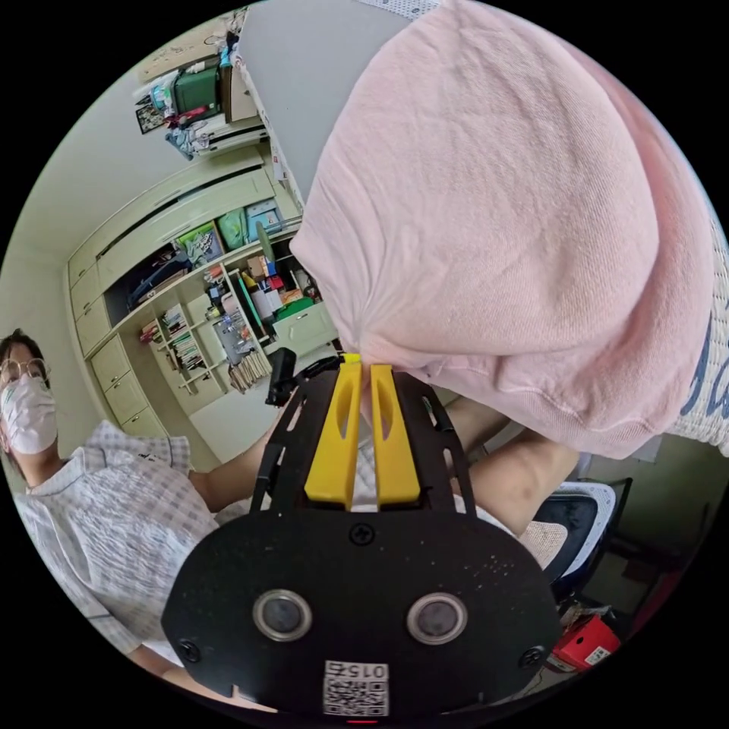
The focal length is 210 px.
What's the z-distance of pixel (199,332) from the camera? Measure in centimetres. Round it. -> 207
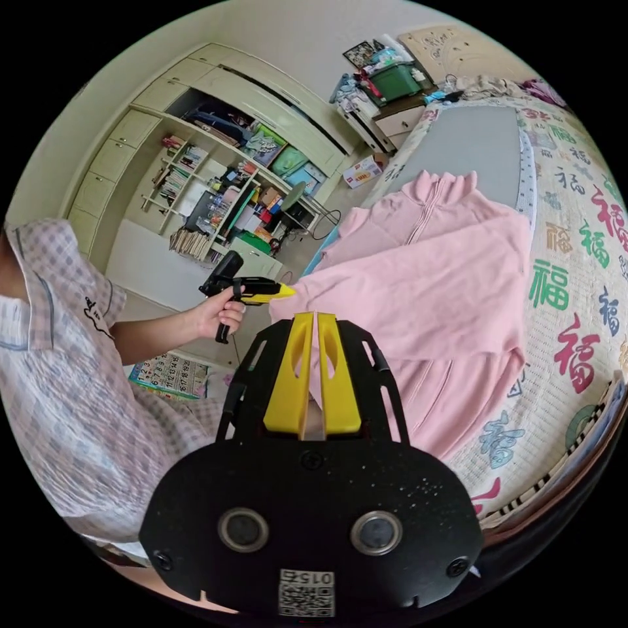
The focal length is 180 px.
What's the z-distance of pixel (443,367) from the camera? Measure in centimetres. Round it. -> 33
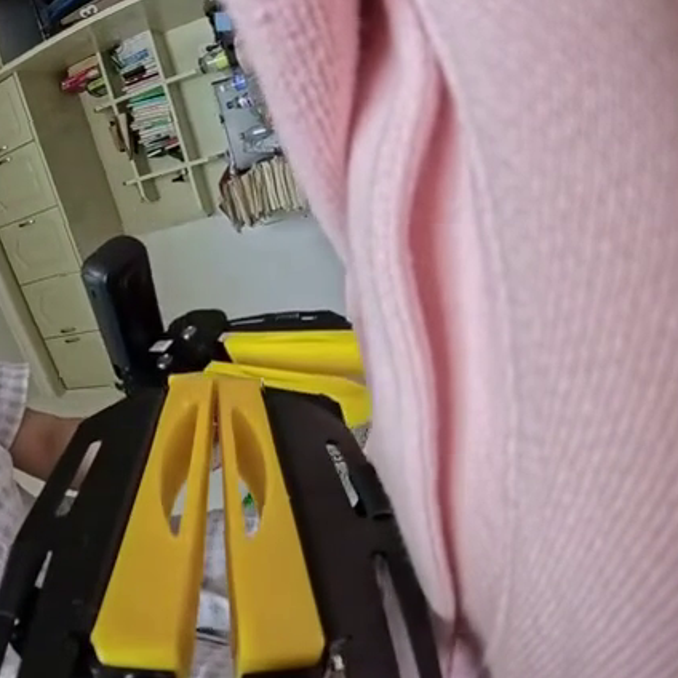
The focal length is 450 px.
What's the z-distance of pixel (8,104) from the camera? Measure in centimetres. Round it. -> 196
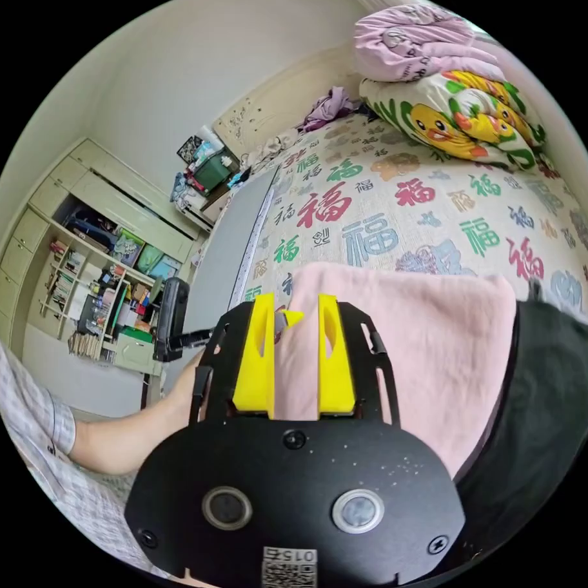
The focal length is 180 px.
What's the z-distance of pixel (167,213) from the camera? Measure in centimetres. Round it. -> 222
